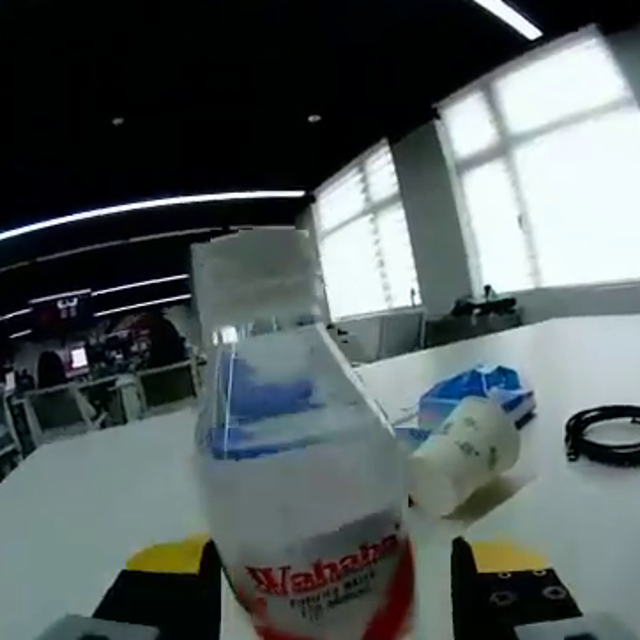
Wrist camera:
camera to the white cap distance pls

8.0 centimetres.

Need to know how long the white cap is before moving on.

3.0 centimetres.

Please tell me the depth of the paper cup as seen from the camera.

26.0 centimetres.

